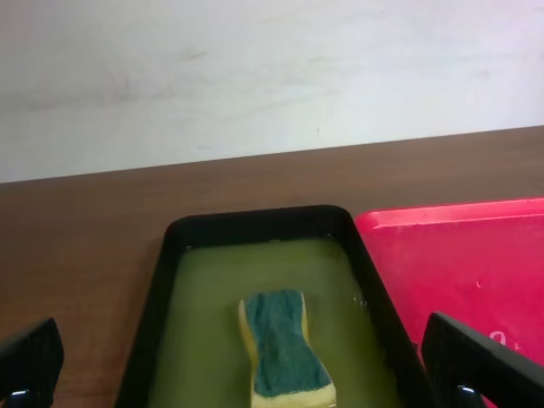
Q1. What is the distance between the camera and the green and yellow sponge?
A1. 234 mm

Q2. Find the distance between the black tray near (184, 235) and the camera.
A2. 393 mm

